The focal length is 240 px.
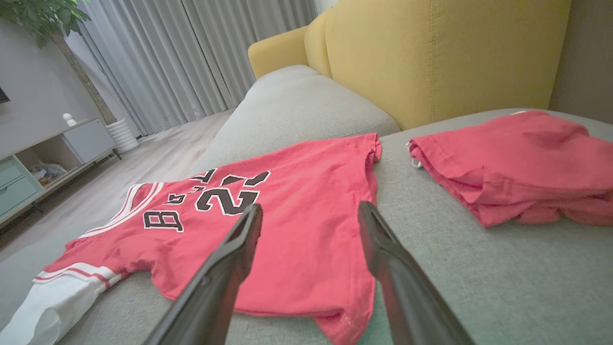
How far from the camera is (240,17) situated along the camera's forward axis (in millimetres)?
2927

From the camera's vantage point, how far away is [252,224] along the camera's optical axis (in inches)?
3.79

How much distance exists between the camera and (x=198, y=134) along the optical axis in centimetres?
257.0

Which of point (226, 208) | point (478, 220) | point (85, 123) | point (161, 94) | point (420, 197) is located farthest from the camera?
point (161, 94)

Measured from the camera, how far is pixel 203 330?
0.061m

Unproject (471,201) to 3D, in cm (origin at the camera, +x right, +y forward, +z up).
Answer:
(12.8, 18.3, -0.7)

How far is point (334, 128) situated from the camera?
56.5 cm

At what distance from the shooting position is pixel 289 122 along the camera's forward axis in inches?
24.93

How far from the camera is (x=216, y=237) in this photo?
24.8 centimetres

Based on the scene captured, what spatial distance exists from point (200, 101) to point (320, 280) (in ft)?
12.473

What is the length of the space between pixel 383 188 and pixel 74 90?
3754mm

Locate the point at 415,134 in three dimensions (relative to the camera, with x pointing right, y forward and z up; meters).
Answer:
(0.174, 0.380, 0.093)

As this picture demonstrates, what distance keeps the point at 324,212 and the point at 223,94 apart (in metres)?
3.636

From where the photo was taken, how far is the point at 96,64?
2.955 m

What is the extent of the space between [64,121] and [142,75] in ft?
3.777

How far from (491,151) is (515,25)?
1.318ft

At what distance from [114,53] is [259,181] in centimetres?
401.1

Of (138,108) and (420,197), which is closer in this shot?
(420,197)

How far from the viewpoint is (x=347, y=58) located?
96.5 centimetres

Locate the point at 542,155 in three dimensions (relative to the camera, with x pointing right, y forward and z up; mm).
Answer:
(190, 185, 30)

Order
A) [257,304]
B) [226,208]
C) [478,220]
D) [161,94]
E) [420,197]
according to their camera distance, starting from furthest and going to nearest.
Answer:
[161,94]
[226,208]
[420,197]
[478,220]
[257,304]

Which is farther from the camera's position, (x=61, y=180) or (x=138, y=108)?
(x=138, y=108)

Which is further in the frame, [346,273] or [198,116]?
[198,116]
